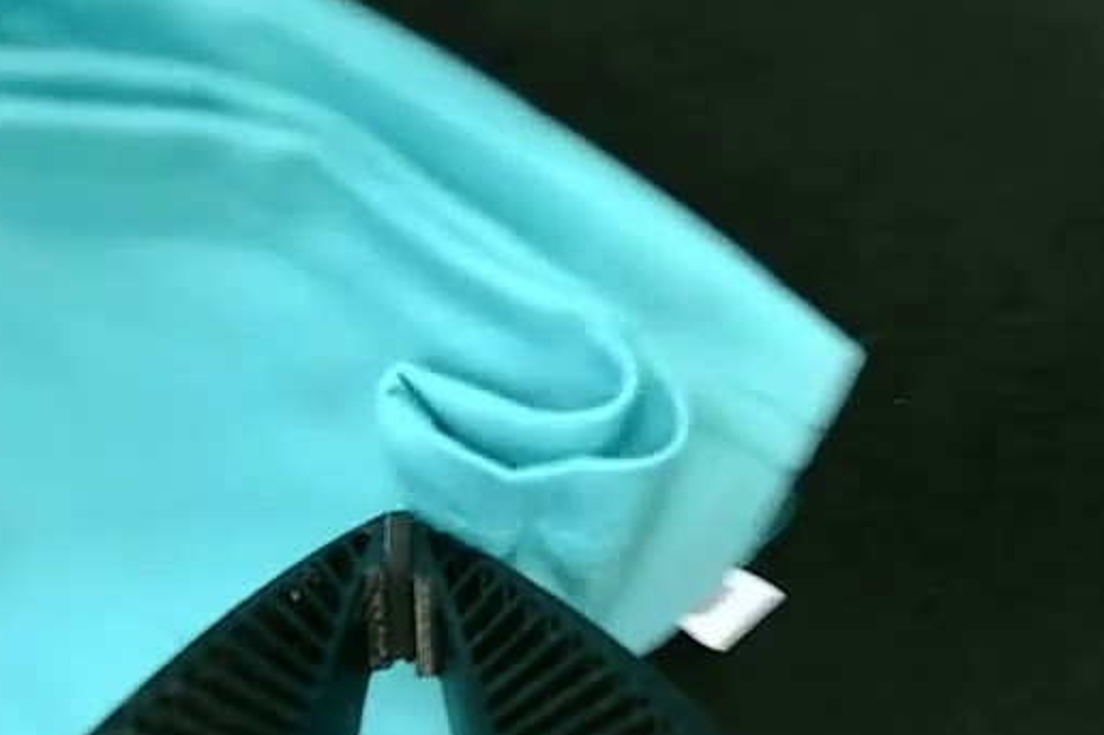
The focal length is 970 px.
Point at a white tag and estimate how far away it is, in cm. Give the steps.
Pixel: (747, 596)
Edges: (701, 642), (762, 579)
Size in pixels = √((762 - 701)² + (642 - 579)²) = 88 px
Physical size ≈ 1.5 cm
Depth = focal length · physical size / size in pixels = 970 · 1.5 / 88 = 16.5 cm
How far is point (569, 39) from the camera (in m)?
0.149
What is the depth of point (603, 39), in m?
0.149
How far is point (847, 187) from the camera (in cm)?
15.0
